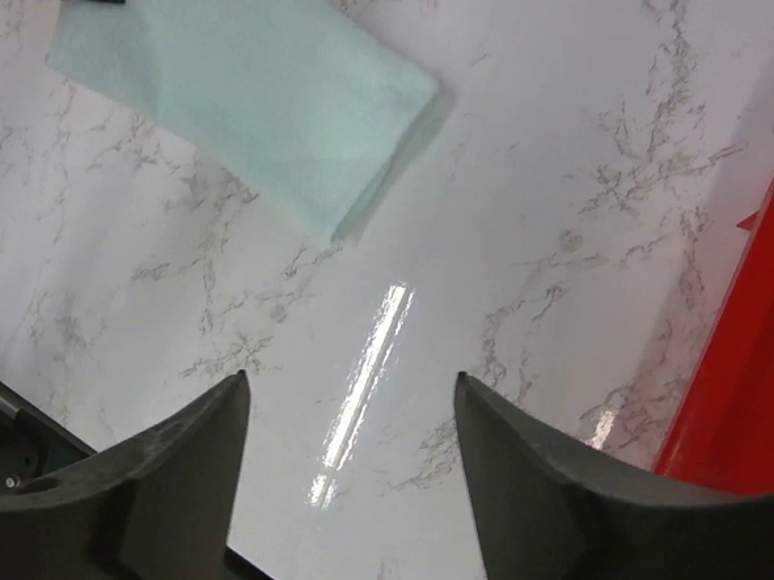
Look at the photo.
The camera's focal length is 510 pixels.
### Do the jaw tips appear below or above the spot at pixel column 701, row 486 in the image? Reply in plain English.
The jaw tips appear above the spot at pixel column 701, row 486 in the image.

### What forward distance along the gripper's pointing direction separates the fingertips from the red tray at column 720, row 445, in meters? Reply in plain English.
The forward offset of the red tray at column 720, row 445 from the gripper's fingertips along the gripper's axis is 0.035 m.

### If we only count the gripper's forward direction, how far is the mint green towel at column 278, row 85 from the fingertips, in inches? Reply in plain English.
The along-axis distance from the fingertips to the mint green towel at column 278, row 85 works out to 10.4 in.

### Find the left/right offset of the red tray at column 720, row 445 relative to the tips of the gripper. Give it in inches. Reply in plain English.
I need to move sideways to line up with the red tray at column 720, row 445, and the move is 7.4 in to the right.

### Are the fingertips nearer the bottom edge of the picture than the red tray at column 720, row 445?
No.

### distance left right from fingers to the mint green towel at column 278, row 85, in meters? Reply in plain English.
Relative to the jaws, the side-to-side position of the mint green towel at column 278, row 85 is 0.049 m to the left.

